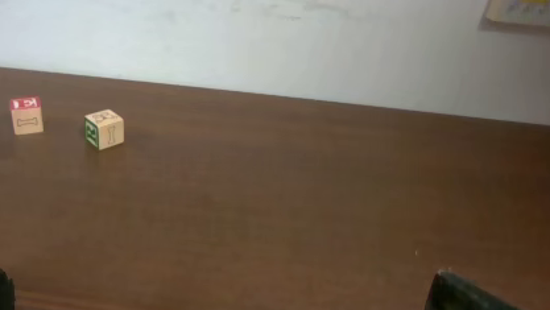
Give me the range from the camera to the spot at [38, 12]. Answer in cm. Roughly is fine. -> ~55 centimeters.
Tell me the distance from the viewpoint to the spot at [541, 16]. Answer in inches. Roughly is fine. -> ~23 inches.
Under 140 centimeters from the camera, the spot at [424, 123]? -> Yes.
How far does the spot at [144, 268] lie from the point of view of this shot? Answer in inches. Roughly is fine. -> ~12 inches.
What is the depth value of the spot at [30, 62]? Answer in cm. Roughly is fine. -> ~58 centimeters.
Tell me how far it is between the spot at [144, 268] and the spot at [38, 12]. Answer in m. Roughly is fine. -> ~0.43 meters.
